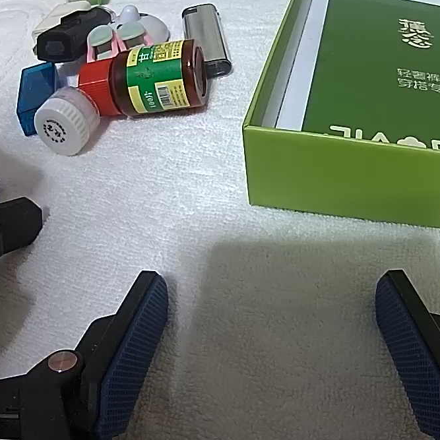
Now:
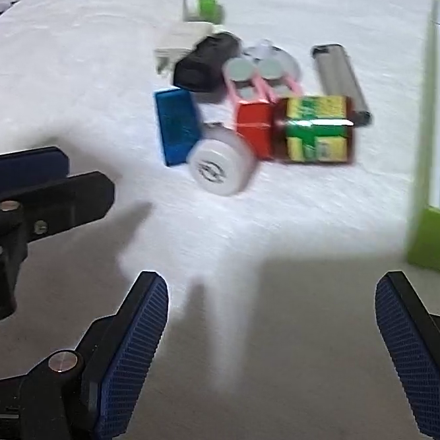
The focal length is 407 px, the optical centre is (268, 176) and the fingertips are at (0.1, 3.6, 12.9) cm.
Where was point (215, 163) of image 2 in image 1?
[55, 121]
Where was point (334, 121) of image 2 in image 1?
[170, 63]
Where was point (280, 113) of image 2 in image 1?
[120, 65]
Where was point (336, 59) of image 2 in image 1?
[204, 17]
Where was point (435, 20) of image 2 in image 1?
out of view
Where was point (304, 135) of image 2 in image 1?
[141, 82]
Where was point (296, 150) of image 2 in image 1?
[137, 100]
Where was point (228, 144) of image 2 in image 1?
[69, 101]
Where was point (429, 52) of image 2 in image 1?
out of view
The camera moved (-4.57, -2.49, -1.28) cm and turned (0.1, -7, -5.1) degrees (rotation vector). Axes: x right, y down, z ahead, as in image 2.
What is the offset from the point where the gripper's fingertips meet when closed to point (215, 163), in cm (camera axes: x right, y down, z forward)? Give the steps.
Match in image 1: (55, 121)
Lens distortion: too large to triangulate
Depth by eye ≈ 18.0 cm
Right of the camera = (x - centre x) · depth / focal length = (215 - 268) · 18.0 / 407 = -2.3 cm
Down from the camera = (y - centre y) · depth / focal length = (163 - 176) · 18.0 / 407 = -0.6 cm
Offset = (right, down, depth) - fingertips = (-2.3, -0.6, 18.0) - (0.1, 3.6, 12.9) = (-2.4, -4.2, 5.1) cm
Between the fingers? no
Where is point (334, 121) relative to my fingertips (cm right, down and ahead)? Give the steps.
Match in image 1: (170, 63)
Lens distortion: small
Corrected for the turn = (170, 63) rotated by (-0.1, 7, 5.1) degrees = (231, 60)
Parallax in x = 231 - 334 = -103 px
Pixels from centre = 231 - 268 = -37 px
Depth = (focal length · move right - pixels from centre · move ahead) / parallax = (407 · (-4.57) - (-37) · (-1.28)) / (-103) = (-1859.99 - 47.36) / (-103) = -1907.35 / (-103) = 18.5 cm
Right of the camera = (x - centre x) · depth / focal length = (334 - 268) · 18.5 / 407 = 3.0 cm
Down from the camera = (y - centre y) · depth / focal length = (121 - 176) · 18.5 / 407 = -2.5 cm
Offset = (right, down, depth) - fingertips = (3.0, -2.5, 18.5) - (0.1, 3.6, 12.9) = (2.9, -6.1, 5.6) cm
Between the fingers? no
